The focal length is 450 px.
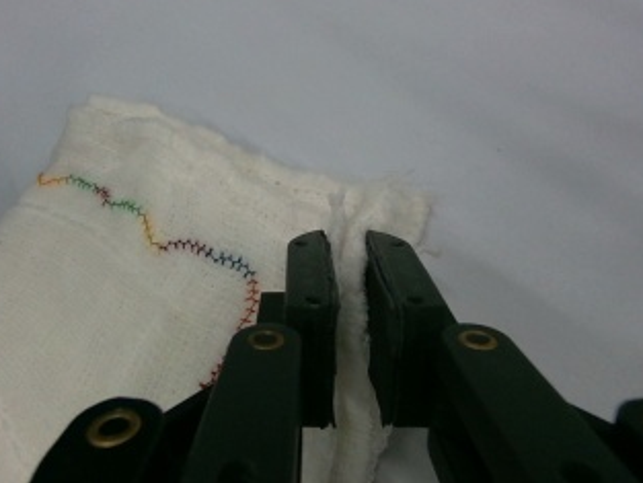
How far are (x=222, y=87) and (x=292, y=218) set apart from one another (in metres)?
0.085

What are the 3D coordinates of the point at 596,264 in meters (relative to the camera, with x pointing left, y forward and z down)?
(-0.068, 0.113, 0.006)

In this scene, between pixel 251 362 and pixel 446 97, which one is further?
pixel 446 97

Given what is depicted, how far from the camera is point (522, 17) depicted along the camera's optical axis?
0.522 ft

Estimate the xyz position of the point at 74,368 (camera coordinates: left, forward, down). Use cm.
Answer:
(5.7, 10.0, 2.9)

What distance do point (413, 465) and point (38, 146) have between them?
186 mm

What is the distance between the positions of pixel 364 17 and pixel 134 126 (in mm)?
99

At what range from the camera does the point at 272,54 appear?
17.8 centimetres

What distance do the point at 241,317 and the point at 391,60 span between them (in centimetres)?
11.2

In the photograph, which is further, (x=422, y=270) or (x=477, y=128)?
(x=477, y=128)

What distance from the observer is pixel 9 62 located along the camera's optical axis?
219mm

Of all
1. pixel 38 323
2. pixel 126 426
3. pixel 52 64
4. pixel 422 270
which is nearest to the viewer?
pixel 126 426

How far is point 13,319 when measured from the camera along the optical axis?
112 millimetres

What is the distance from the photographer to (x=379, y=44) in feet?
0.550

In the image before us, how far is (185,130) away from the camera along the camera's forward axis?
158 mm

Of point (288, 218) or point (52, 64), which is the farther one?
point (52, 64)

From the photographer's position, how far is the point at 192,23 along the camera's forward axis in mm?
201

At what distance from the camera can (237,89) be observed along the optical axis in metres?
0.172

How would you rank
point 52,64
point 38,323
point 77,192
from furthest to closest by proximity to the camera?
point 52,64, point 77,192, point 38,323

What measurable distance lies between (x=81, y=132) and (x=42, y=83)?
0.070 meters

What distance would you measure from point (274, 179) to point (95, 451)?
0.093m

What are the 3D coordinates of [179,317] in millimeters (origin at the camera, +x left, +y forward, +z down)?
(33, 103, 18)

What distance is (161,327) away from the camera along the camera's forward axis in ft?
0.336
